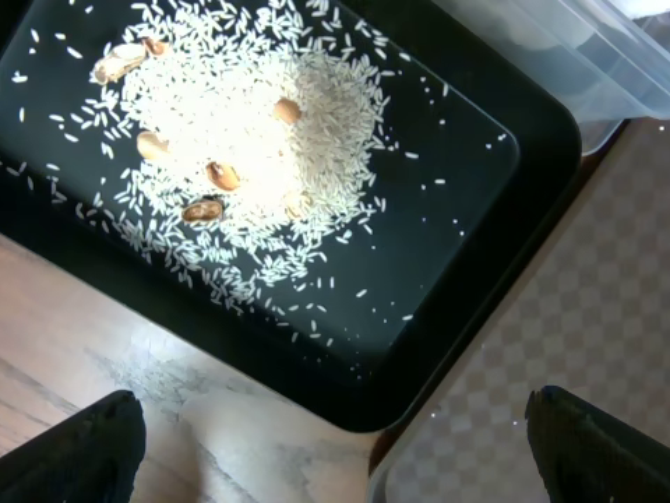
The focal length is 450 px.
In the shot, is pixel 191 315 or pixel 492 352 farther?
pixel 492 352

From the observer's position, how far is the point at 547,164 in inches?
9.09

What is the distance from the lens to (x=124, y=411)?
0.091m

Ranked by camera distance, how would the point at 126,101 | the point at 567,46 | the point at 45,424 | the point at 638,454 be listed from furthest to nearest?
the point at 45,424 → the point at 126,101 → the point at 567,46 → the point at 638,454

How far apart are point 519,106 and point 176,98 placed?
0.561 ft

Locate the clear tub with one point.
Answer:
(665, 70)

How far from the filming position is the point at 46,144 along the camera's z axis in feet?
0.744

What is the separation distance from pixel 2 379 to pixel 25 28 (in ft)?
0.602

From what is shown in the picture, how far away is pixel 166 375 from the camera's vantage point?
0.255 m

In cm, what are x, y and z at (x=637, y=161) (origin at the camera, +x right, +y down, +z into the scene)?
(17.1, -5.1, 25.6)

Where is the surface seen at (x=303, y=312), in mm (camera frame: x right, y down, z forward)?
(-18, 34, 253)

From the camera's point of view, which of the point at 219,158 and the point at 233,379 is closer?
the point at 219,158

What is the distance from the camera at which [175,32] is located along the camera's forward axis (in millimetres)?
223

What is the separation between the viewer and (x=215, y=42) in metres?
0.225

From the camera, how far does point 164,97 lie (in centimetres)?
22.7

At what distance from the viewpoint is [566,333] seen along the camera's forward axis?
0.270m

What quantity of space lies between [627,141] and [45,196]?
31.6 cm

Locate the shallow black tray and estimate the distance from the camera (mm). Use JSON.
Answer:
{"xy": [469, 280], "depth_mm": 241}

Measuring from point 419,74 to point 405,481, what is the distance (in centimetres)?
23.7
